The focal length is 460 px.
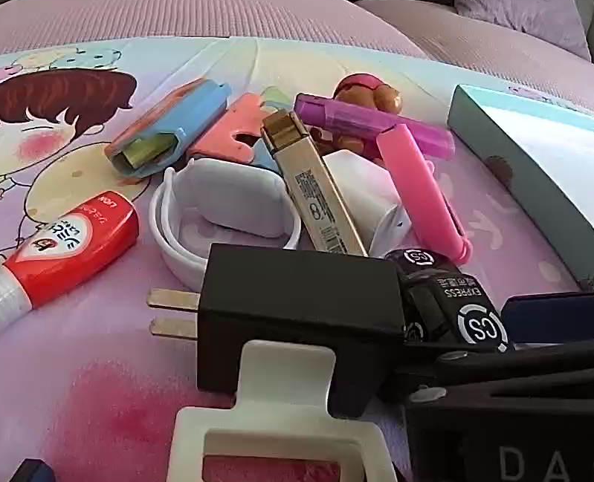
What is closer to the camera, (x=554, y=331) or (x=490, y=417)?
(x=490, y=417)

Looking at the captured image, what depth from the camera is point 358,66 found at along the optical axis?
0.36 meters

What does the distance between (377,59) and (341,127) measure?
217 mm

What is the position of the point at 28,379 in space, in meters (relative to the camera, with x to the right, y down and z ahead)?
(-0.080, 0.039, 0.115)

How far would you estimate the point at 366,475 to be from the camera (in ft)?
0.29

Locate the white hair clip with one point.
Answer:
(278, 481)

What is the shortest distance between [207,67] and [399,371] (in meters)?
0.28

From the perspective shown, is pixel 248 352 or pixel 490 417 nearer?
pixel 490 417

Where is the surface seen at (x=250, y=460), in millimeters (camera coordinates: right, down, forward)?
(-11, 55, 104)

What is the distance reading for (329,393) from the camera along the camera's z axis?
11.2 cm

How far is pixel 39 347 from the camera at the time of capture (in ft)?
0.41

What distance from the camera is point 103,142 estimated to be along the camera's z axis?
224 mm

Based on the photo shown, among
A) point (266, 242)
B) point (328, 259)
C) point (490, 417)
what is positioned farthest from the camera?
point (266, 242)

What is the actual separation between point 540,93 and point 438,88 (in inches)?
7.84

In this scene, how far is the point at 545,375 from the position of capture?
0.07m

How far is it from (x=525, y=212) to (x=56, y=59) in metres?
0.35

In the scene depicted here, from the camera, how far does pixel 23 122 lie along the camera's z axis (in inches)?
9.13

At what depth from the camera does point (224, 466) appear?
0.10 metres
